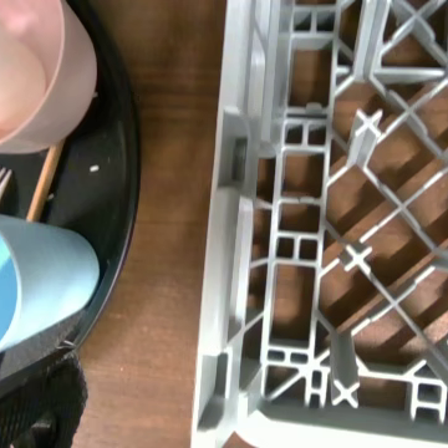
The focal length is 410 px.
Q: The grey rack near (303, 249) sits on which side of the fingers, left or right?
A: right
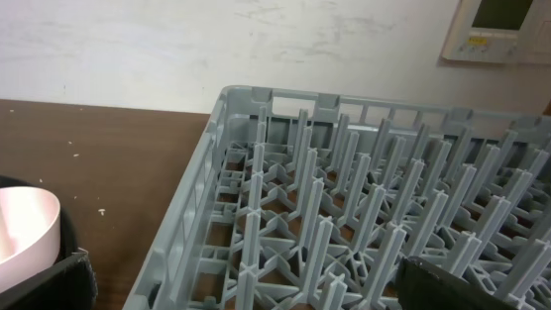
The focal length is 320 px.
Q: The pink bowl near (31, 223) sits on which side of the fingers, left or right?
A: left
